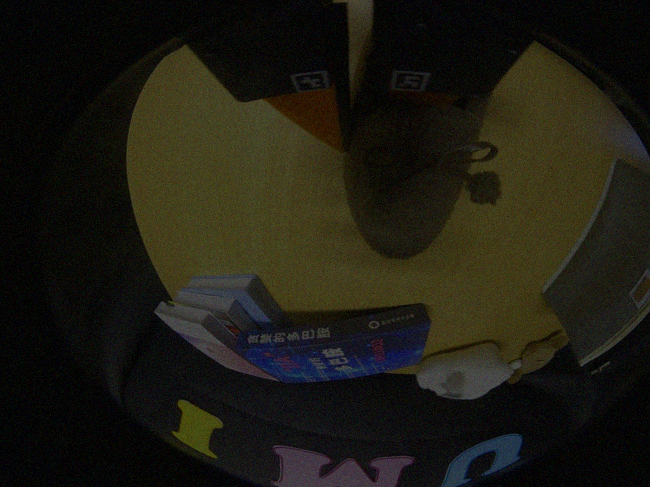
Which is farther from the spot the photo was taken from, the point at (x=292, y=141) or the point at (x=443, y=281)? the point at (x=443, y=281)
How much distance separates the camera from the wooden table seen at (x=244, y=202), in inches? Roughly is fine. 9 inches
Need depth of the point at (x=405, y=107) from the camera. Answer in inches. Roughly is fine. 3 inches
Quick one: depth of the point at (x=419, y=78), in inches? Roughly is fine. 2 inches
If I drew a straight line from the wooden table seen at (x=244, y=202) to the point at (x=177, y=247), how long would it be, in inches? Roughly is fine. 7 inches
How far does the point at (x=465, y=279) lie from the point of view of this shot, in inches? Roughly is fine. 9 inches
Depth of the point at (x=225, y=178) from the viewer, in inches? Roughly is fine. 8 inches
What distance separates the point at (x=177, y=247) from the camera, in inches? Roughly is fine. 12 inches
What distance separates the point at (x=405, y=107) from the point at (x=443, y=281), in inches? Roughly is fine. 9 inches
